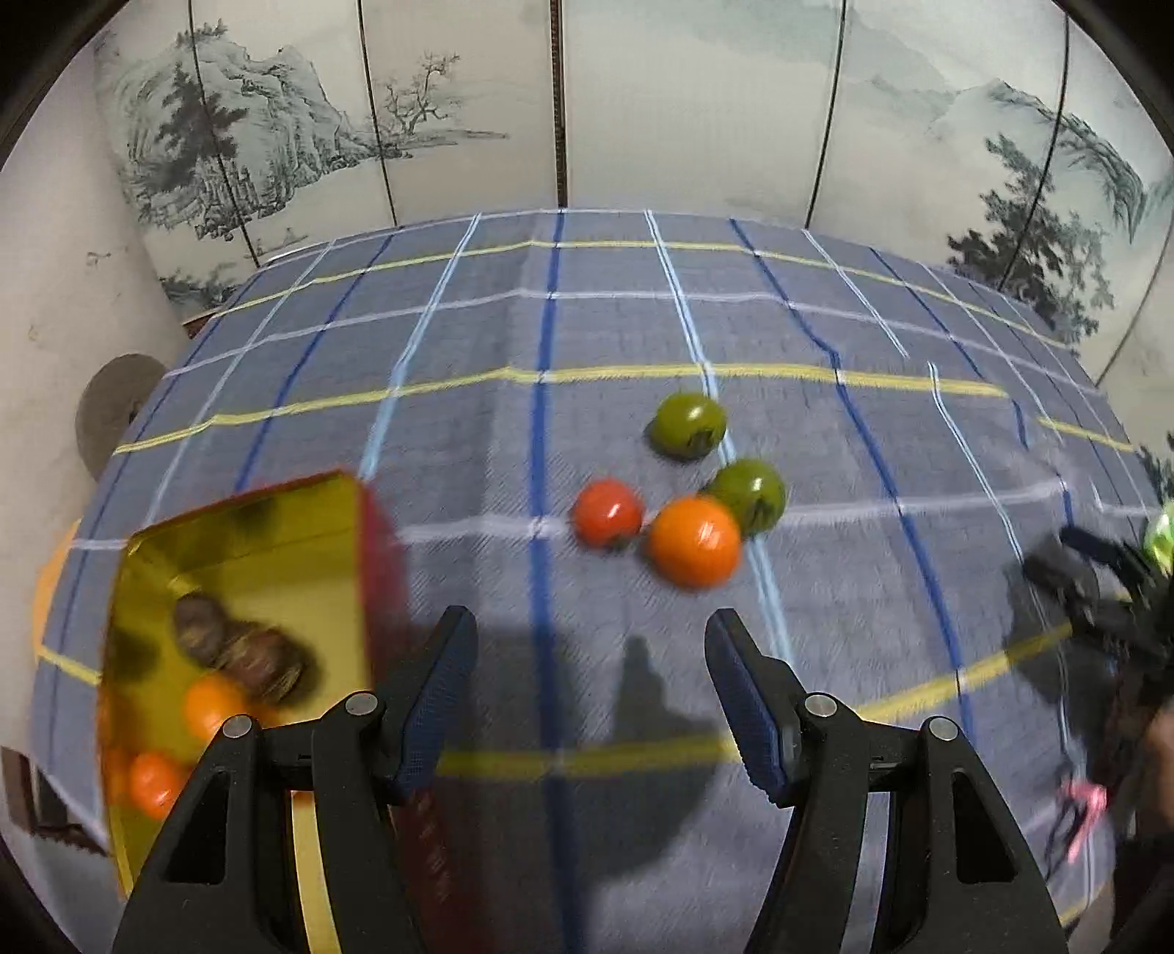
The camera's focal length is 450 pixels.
* **the painted folding screen z-depth:** 56.1 centimeters
* **the red tomato z-depth:** 19.2 centimeters
* **the blue checked tablecloth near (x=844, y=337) z-depth:** 31.7 centimeters
* **the orange fruit z-depth:** 17.3 centimeters
* **the gold tin z-depth:** 19.0 centimeters
* **the red tomato width:** 3.1 centimeters
* **the orange fruit grip opening:** 3.9 centimeters
